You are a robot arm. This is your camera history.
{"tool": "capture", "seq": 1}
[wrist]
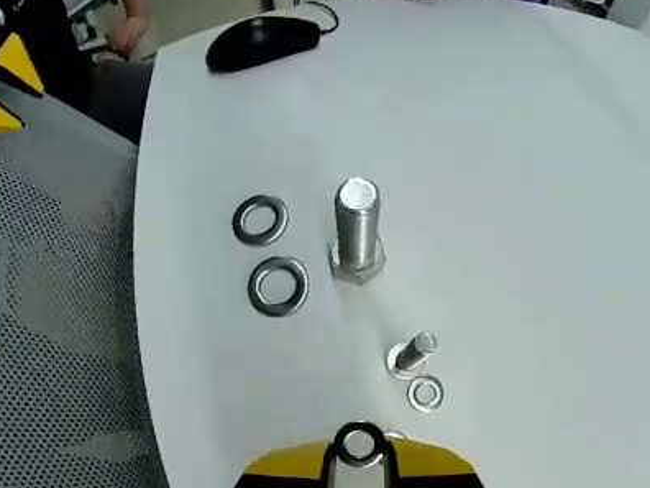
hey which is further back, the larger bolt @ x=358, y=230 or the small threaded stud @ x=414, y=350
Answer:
the larger bolt
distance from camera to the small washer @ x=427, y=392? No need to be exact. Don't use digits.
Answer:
one hundred sixty-three millimetres
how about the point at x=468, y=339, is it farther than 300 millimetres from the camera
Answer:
no
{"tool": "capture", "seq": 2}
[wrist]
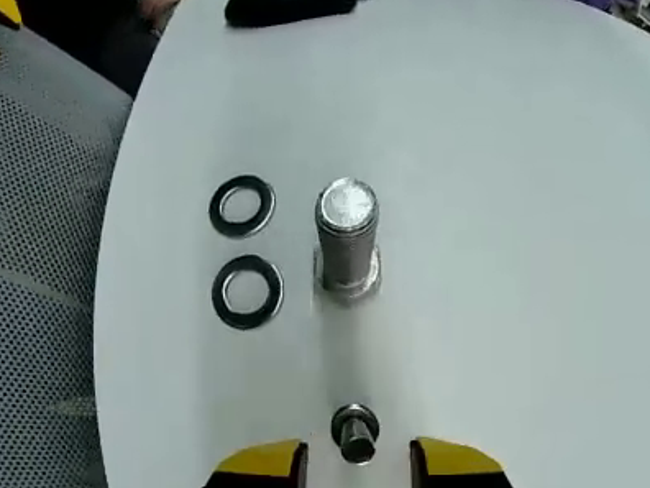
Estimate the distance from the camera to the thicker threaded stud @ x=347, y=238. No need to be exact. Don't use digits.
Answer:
one hundred three millimetres
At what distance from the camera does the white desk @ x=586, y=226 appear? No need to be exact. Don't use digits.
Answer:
one hundred sixty-four millimetres
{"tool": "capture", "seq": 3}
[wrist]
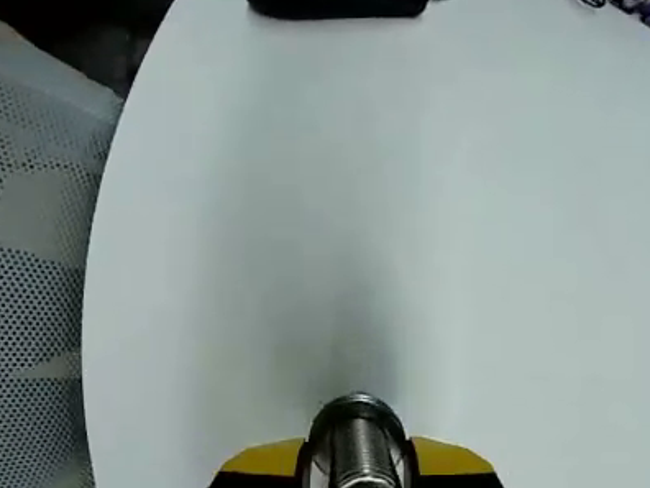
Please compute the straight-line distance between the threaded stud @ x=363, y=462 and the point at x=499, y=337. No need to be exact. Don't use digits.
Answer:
ninety-three millimetres
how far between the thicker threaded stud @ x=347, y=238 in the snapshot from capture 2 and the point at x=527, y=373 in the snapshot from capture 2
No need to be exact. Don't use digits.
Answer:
one hundred sixteen millimetres
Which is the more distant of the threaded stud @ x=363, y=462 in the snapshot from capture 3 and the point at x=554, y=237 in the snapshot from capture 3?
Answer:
the point at x=554, y=237 in the snapshot from capture 3
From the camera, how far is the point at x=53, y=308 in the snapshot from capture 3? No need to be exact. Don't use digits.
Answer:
one hundred fifty-four millimetres
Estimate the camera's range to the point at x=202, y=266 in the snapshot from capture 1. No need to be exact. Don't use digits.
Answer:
two hundred seven millimetres
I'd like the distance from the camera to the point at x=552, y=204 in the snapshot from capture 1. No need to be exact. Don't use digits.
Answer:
two hundred ten millimetres
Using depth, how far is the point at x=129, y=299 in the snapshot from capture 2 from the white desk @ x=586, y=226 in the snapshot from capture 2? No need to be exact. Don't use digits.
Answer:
two hundred sixty-six millimetres
